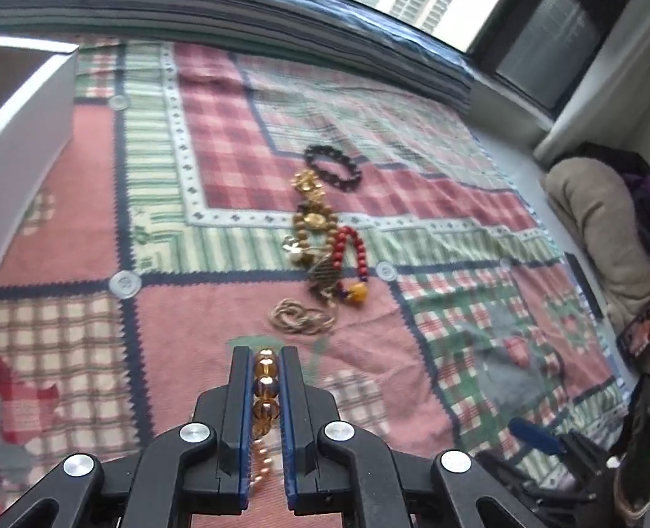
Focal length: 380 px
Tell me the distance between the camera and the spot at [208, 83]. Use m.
~0.447 m
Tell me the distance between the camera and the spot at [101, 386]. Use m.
~0.198 m
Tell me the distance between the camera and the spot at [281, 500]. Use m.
~0.210 m
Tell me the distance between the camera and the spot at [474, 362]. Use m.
~0.374 m
